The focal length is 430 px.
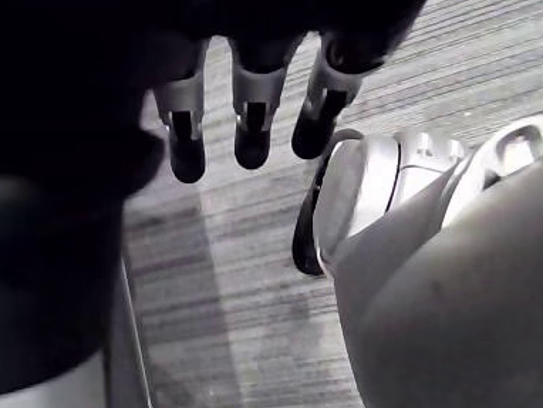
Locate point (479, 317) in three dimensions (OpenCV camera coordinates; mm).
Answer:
(47, 27, 105)

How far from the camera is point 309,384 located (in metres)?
0.574

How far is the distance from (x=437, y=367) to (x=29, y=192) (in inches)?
4.15

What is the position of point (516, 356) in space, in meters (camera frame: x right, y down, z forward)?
(0.051, 0.032, 0.096)

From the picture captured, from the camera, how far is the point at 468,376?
10.5cm

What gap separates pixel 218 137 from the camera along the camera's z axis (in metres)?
0.628

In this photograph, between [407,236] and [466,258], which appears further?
[407,236]

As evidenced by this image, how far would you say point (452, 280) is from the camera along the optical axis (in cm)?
11.4

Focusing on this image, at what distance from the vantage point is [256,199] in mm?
611

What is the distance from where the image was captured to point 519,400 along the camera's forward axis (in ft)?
0.310

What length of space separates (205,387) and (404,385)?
53.8 cm

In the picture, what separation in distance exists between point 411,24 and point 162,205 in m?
0.568

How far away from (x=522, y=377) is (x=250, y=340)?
0.528 meters

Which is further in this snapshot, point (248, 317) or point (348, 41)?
point (248, 317)

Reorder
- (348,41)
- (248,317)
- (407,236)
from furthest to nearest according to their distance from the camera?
(248,317)
(407,236)
(348,41)

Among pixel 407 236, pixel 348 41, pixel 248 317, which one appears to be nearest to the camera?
pixel 348 41

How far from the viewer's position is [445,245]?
0.121 metres

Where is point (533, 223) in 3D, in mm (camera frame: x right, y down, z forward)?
(54, 5, 100)

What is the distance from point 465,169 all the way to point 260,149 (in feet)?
0.261

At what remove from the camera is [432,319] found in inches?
4.60

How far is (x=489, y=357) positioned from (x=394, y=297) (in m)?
0.033

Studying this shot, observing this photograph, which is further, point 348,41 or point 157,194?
point 157,194

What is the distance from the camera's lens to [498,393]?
0.323 ft
